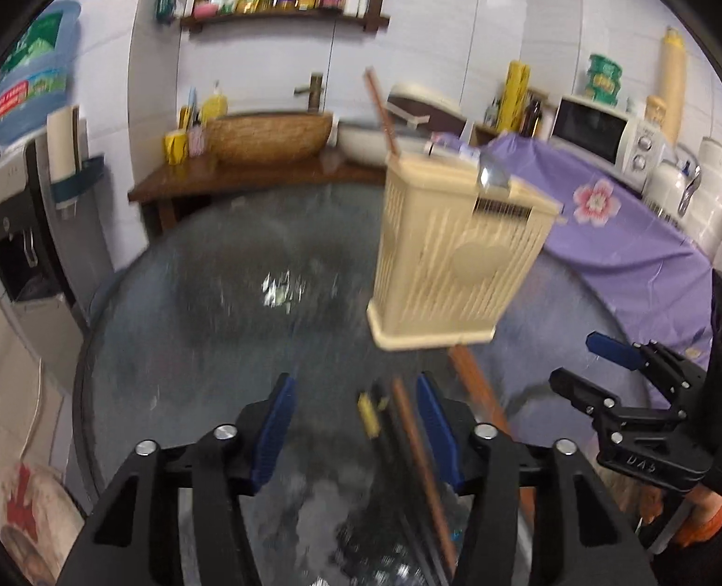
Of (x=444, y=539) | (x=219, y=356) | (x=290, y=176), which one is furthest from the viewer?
(x=290, y=176)

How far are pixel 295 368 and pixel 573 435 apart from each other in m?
0.279

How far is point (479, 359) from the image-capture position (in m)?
0.263

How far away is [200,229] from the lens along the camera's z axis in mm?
404

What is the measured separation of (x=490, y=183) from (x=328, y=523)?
297mm

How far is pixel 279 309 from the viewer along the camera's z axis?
0.940 feet

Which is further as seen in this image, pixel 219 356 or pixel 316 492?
pixel 219 356

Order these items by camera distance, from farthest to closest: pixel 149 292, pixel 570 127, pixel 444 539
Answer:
1. pixel 570 127
2. pixel 149 292
3. pixel 444 539

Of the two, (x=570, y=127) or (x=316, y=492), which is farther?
(x=570, y=127)

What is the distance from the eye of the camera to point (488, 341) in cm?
28.4

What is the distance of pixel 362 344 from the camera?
26.4 centimetres

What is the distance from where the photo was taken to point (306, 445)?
18.0cm

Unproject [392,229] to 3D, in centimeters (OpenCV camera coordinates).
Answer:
(2.3, -4.7, 20.9)

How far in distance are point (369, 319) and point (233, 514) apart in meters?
0.248

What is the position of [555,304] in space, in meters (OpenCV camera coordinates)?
(0.297, 0.015, 0.363)

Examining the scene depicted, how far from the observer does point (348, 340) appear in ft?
0.869

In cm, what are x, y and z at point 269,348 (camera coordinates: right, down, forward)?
(-8.3, 5.0, 24.5)

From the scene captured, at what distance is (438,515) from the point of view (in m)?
0.141

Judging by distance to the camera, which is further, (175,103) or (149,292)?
(175,103)

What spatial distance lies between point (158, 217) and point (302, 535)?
3.083 ft

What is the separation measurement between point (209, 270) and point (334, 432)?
0.833 feet

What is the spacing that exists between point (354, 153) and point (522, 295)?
1.966ft

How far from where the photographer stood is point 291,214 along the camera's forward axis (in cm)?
47.3
